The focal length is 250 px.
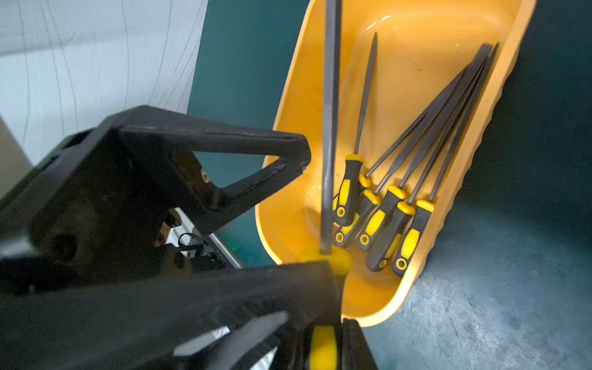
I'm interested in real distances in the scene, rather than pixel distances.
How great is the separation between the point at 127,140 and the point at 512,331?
9.39 inches

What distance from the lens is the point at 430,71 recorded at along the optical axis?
0.209 meters

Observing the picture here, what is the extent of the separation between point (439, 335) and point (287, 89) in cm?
23.0

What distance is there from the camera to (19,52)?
0.411 metres

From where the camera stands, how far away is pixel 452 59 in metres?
0.199

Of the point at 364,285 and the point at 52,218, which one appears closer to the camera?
the point at 52,218

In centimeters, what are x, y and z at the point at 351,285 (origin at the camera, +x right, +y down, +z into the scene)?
(4.9, 8.2, 21.6)

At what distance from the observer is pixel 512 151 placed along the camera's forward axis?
169mm

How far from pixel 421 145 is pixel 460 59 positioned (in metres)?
0.066

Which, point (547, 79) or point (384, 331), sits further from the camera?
point (384, 331)

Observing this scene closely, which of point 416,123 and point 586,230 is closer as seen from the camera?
point 586,230

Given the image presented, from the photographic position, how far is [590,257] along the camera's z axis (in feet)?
0.454

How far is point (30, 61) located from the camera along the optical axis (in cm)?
42.0

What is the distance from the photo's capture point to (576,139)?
0.487 feet

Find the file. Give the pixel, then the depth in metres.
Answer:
(331, 109), 0.083 metres

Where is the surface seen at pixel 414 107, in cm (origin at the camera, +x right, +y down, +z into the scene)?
(10.2, -6.1, 21.6)

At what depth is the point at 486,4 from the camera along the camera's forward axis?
18.4 cm

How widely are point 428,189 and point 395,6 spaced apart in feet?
0.522
